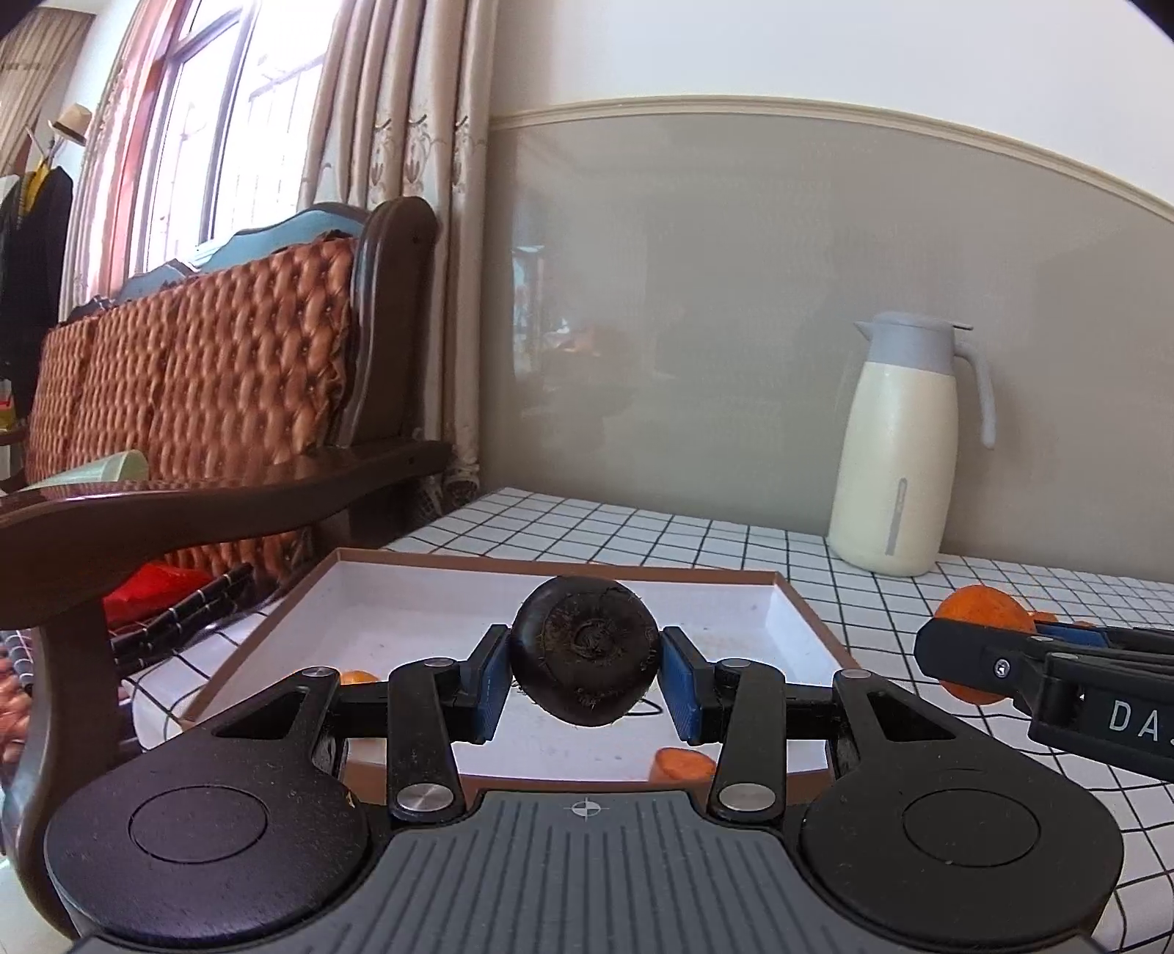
With respect to the orange at (x=980, y=604), the dark fruit at (x=585, y=641) is positioned to the left in the frame.
the depth move for the jug to reach the orange at (x=980, y=604), relative to the camera, is closer
The brown-rimmed white cardboard tray at (x=376, y=610) reaches the orange at (x=980, y=604) after moving, by the camera's directions, 11.1 inches right, 1.7 inches up and 9.0 inches back.
The vertical direction in the picture that takes the dark fruit at (x=585, y=641) to the jug is up.
